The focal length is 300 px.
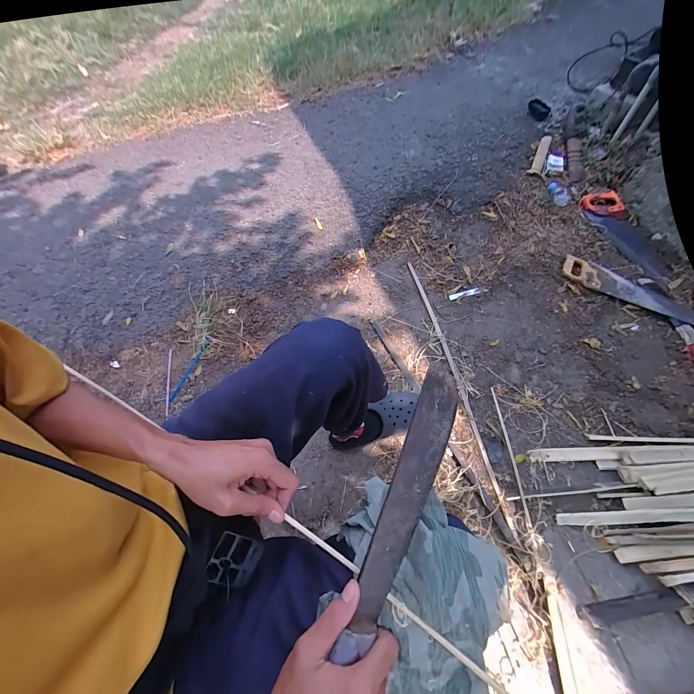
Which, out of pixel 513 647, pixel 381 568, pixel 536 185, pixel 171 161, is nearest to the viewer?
pixel 381 568

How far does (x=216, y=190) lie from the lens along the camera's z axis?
1.414 m

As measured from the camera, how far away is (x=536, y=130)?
1.393m

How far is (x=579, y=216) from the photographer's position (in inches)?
47.55

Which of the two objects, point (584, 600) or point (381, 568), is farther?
point (584, 600)

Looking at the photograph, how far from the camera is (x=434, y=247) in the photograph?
1.199 meters

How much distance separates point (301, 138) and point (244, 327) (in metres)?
1.119

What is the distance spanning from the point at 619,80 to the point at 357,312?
4.986 ft

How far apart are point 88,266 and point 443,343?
4.615 ft

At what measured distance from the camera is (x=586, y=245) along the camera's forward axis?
1152mm

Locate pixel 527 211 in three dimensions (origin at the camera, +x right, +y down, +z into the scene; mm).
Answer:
(757, -567, 1239)

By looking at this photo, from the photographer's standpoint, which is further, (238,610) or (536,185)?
(536,185)

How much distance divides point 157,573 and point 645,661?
3.159 ft

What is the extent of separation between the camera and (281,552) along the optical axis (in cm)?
43.0

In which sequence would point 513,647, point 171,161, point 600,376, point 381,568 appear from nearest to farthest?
point 381,568 < point 513,647 < point 600,376 < point 171,161

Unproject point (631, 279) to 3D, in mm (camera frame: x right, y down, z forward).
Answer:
(1021, -241, 1059)

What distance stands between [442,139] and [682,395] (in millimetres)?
1365

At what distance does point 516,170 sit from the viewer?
1.302 metres

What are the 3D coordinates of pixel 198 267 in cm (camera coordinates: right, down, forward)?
(-57.9, -31.2, 115.1)

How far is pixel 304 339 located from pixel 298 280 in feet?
2.697

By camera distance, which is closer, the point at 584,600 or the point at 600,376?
the point at 584,600

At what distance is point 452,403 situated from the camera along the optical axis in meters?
0.327

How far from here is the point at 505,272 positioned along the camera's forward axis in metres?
1.133
